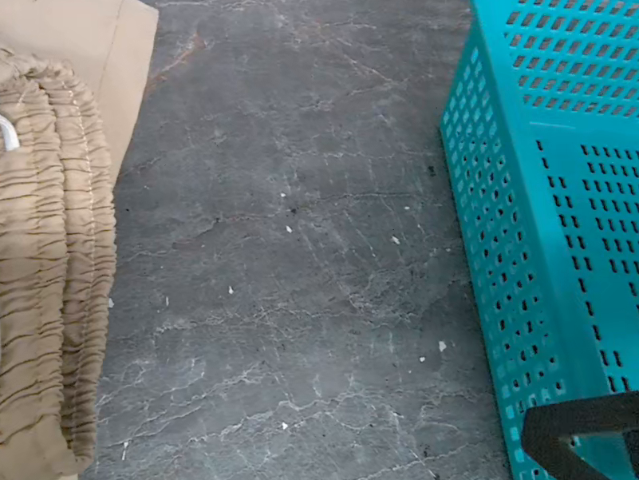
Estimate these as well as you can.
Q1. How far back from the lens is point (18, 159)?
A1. Roughly 19.3 centimetres

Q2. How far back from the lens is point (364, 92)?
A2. Roughly 42.9 centimetres

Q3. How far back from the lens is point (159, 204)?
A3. Roughly 33.1 centimetres

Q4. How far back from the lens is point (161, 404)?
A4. Roughly 27.9 centimetres

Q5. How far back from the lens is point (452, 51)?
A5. Roughly 47.7 centimetres

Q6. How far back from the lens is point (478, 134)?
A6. Roughly 36.9 centimetres

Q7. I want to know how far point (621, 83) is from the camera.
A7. Roughly 45.4 centimetres

